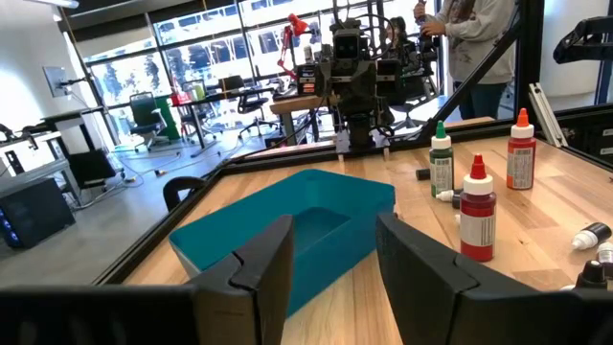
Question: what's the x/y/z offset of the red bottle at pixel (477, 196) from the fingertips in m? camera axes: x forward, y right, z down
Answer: [0.204, 0.162, 0.003]

